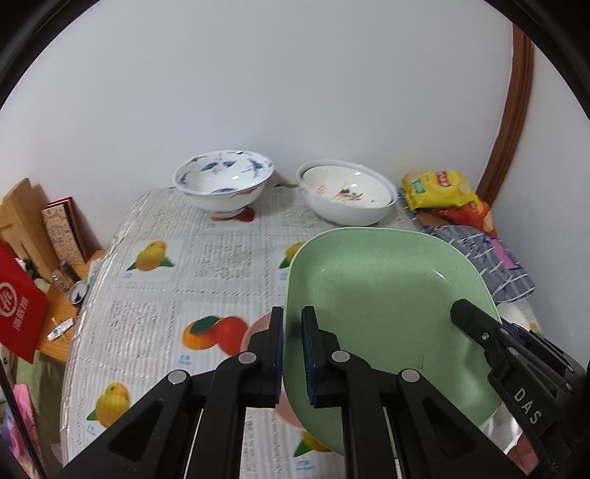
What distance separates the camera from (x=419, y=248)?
15.6 centimetres

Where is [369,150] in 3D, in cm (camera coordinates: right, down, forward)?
(17.9, -24.6, 46.2)

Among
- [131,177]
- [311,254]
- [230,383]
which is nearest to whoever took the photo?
[230,383]

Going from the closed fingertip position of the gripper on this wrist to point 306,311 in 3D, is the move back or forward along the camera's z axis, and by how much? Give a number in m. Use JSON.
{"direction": "back", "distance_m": 0.019}

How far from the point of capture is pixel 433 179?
0.43 metres

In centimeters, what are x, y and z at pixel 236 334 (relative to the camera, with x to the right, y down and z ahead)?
(-6.5, 9.1, 25.0)

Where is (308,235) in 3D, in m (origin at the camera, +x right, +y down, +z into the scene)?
(0.027, -0.035, 0.380)

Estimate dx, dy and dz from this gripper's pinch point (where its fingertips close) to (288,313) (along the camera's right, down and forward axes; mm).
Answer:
(-2, -3, -6)

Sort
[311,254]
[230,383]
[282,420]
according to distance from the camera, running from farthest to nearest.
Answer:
[282,420] → [311,254] → [230,383]

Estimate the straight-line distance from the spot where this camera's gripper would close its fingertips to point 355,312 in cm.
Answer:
4.4

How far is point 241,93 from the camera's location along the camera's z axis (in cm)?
35.1

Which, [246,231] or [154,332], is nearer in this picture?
[154,332]

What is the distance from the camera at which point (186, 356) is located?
0.725 ft

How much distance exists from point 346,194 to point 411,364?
1.332 feet

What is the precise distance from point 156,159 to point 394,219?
0.54 m

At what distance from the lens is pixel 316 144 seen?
446 mm

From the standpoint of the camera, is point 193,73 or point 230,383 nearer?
point 230,383

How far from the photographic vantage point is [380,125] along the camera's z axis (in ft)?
1.37

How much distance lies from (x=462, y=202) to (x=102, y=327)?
705 mm

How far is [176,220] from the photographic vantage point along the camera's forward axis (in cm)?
37.9

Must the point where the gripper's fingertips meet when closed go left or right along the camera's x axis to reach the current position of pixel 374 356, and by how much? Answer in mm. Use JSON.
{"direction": "right", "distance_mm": 52}

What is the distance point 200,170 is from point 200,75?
0.663 ft

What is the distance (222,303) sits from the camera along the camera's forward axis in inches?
10.86

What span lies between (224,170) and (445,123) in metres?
0.56

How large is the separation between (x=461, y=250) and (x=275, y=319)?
1.248 feet

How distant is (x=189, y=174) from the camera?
1.264 feet

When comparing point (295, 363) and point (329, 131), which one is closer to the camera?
point (295, 363)
